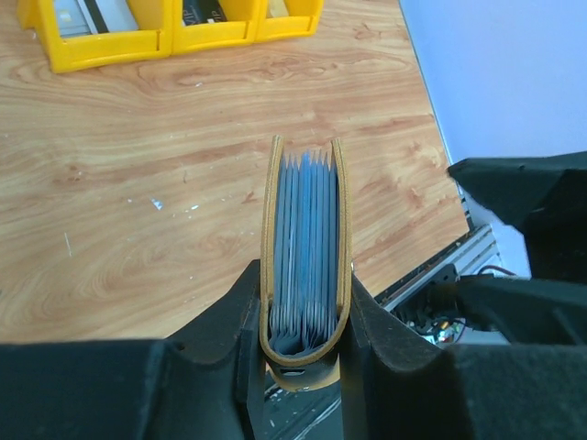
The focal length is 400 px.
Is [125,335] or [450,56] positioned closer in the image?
[125,335]

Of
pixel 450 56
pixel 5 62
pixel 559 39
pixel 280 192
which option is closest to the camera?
pixel 280 192

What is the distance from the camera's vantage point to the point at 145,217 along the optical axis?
16.39 inches

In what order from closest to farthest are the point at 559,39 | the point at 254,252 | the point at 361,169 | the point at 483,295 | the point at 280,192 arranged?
the point at 280,192
the point at 483,295
the point at 254,252
the point at 361,169
the point at 559,39

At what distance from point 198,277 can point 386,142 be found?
42.6 centimetres

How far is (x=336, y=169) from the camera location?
0.400 ft

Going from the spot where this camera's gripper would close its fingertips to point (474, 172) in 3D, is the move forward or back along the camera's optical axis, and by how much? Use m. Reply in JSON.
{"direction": "forward", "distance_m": 0.026}

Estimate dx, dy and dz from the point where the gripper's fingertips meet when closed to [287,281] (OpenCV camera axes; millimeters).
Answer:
(-7, -3, -38)

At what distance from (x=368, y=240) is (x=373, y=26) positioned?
41.3 centimetres

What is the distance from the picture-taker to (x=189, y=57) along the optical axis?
0.480m

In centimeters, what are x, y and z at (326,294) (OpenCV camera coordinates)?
(0.9, 2.1, 10.9)

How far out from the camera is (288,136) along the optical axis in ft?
1.830

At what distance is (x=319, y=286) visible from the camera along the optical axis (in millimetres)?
109

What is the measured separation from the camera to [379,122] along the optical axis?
0.698 m

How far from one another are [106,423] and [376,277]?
0.614 m

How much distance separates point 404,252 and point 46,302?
52.3cm

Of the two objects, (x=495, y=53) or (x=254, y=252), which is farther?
(x=495, y=53)

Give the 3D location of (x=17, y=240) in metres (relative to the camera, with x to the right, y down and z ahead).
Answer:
(-0.235, 0.018, 0.346)

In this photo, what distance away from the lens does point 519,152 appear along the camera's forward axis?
809mm

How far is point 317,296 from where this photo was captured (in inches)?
4.27

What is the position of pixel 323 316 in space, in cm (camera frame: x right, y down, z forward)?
(0.8, 2.6, 10.8)

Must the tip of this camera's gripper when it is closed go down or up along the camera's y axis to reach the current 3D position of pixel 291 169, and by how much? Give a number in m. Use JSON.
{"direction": "up", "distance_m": 0.035}

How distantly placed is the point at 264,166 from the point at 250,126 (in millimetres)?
55

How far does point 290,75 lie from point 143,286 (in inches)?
14.16

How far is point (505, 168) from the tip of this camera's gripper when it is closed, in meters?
0.101

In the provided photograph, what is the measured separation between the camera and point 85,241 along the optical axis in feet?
1.239
